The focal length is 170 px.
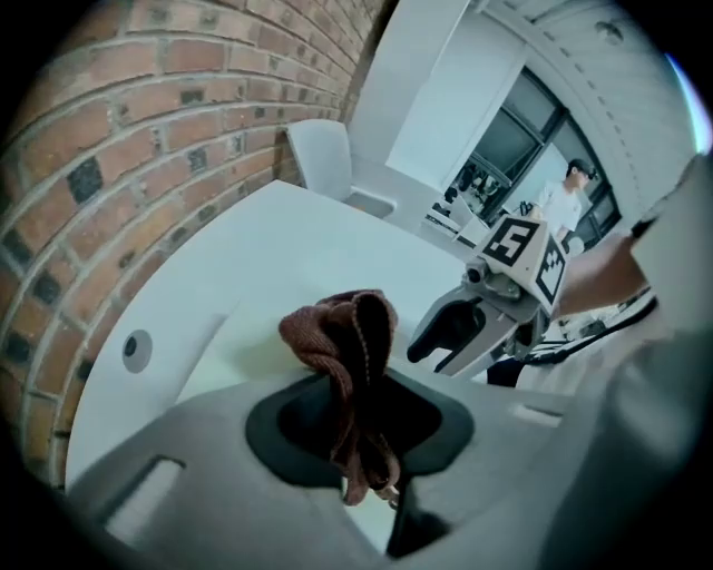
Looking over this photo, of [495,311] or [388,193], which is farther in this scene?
[388,193]

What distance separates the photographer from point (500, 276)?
0.143 m

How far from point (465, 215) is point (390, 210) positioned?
500 millimetres

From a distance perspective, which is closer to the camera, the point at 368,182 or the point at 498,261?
the point at 498,261

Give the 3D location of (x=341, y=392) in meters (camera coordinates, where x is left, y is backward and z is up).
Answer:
(0.009, -0.088, -0.066)

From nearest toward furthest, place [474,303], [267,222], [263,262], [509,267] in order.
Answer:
[509,267] < [474,303] < [263,262] < [267,222]

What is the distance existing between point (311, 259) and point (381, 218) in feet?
2.587

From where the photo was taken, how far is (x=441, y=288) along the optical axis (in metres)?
0.349

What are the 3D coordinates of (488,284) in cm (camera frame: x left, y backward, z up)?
(-14.2, -15.2, -0.4)

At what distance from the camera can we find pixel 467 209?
92.4 cm

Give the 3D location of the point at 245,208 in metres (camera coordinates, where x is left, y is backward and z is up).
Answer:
(0.237, -0.306, 0.156)

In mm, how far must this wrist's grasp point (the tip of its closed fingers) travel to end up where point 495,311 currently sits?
138

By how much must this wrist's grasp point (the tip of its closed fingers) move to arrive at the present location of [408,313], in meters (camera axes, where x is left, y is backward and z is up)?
(-0.083, -0.171, -0.003)

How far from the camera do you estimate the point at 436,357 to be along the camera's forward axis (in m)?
0.243

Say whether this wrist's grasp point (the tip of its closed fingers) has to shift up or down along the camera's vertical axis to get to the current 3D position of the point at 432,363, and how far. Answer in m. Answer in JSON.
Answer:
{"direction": "down", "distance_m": 0.076}

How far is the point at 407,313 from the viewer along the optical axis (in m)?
0.280

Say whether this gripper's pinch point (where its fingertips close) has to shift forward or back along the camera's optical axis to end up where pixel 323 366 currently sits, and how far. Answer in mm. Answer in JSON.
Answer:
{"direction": "back", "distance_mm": 19}

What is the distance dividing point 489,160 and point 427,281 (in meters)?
2.557

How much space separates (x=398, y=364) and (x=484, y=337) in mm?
101

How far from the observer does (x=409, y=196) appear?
34.31 inches

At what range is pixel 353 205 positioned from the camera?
916 millimetres

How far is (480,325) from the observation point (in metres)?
0.144

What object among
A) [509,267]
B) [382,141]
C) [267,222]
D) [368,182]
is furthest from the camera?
[368,182]

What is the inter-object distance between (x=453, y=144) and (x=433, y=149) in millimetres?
242

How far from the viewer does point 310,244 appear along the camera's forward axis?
30.2 centimetres

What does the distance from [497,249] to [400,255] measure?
22.8cm
